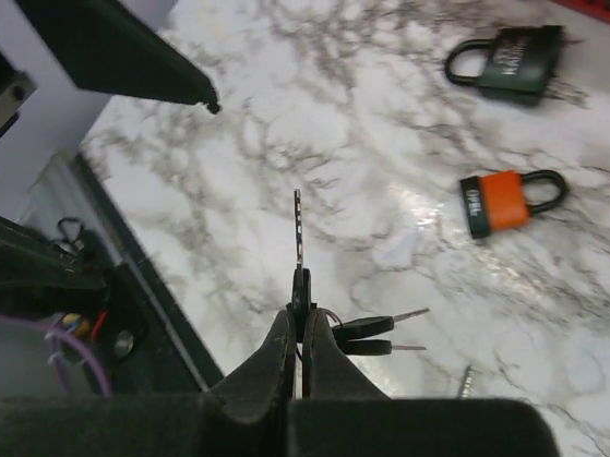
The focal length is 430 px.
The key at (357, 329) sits 14.3cm from the camera.
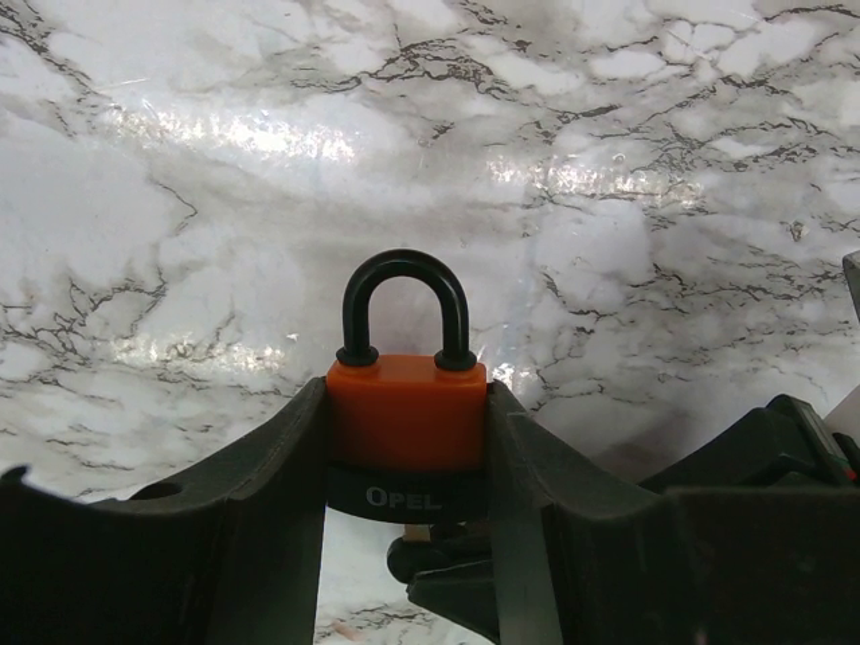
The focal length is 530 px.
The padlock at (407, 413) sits 13.2cm from the camera.
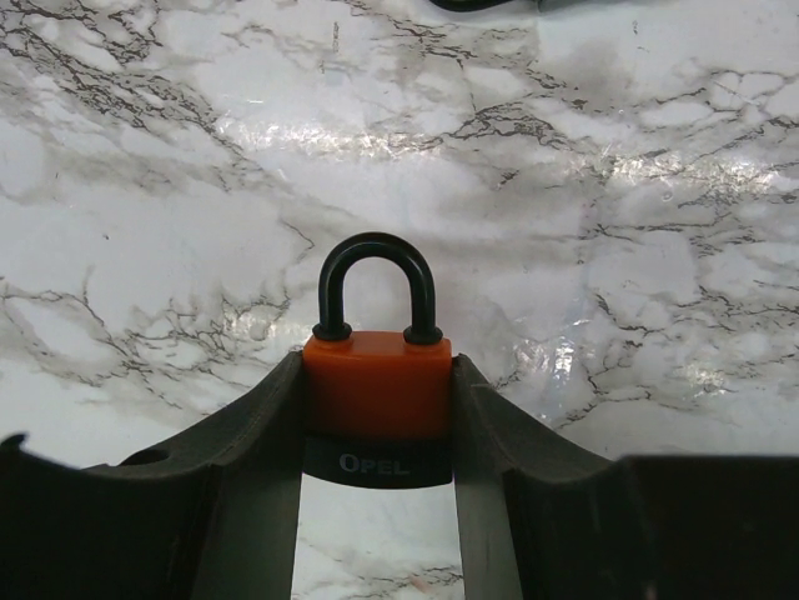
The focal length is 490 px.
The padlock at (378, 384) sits 13.2cm from the camera.
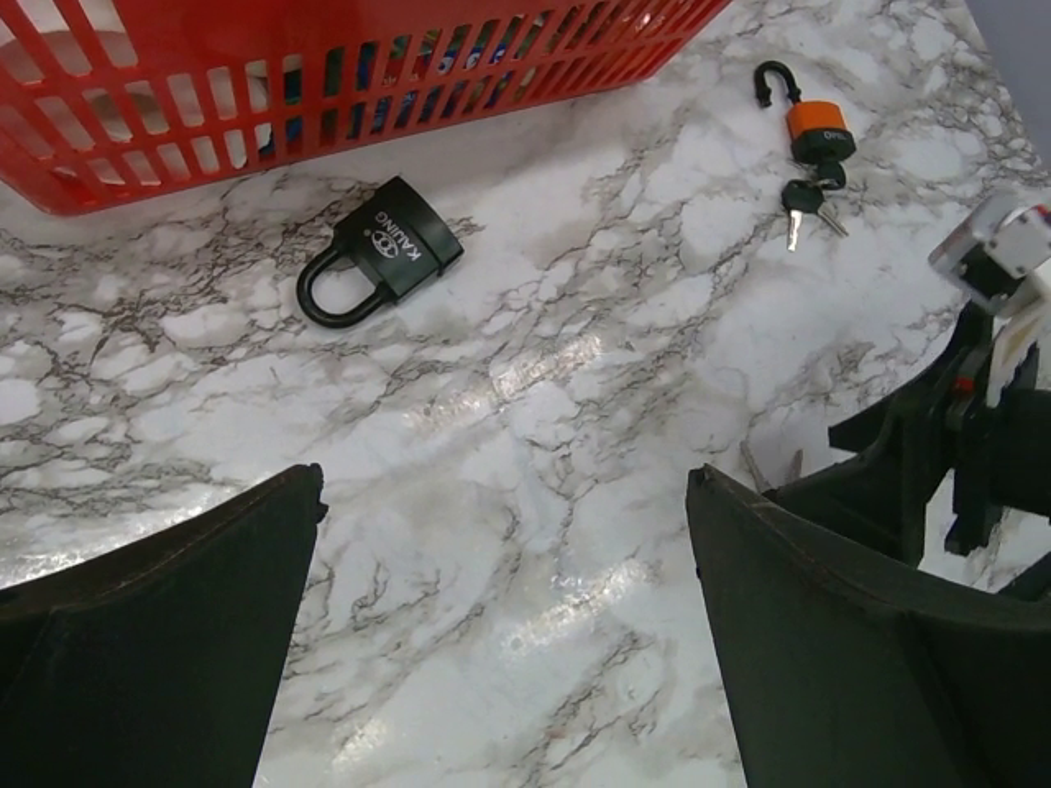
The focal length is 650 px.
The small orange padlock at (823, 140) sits 47.1cm from the camera.
